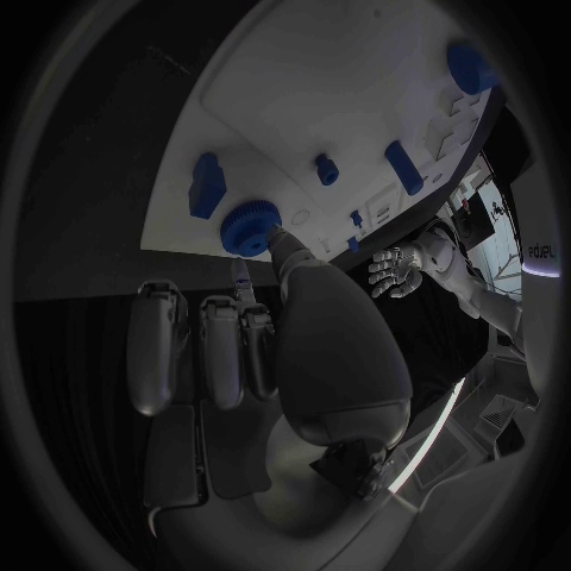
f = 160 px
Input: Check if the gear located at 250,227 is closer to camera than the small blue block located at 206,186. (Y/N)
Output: N
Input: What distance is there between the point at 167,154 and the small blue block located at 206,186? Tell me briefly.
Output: Best guess: 3.2 cm.
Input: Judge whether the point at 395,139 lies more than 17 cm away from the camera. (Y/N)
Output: N
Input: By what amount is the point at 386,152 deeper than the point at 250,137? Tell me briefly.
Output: Close to 3.5 cm.
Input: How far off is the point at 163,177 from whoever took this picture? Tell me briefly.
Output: Maybe 7.5 cm.
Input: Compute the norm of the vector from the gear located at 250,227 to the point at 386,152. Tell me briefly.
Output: Approximately 13.1 cm.
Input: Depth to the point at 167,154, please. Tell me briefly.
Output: I'd estimate 6.4 cm.
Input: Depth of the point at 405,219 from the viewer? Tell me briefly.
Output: Roughly 35.1 cm.
